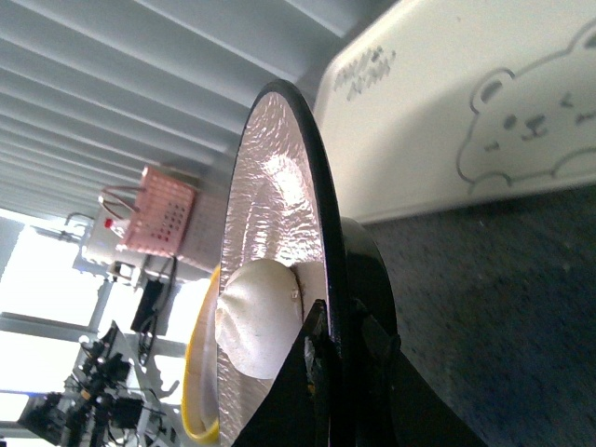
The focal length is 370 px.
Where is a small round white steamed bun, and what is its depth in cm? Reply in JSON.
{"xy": [259, 304], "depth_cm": 16.0}
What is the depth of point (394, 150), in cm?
33.1
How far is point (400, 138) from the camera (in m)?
0.328
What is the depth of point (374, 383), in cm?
6.8
